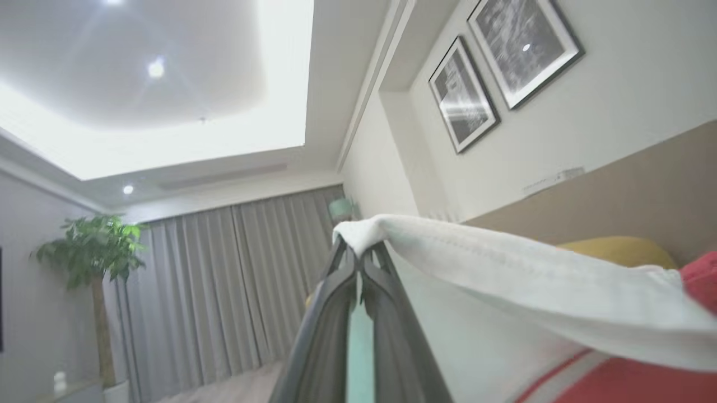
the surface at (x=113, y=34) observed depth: 5 ft
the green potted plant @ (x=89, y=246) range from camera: 7 ft
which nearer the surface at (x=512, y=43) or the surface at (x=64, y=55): The surface at (x=512, y=43)
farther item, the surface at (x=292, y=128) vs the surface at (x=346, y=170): The surface at (x=346, y=170)
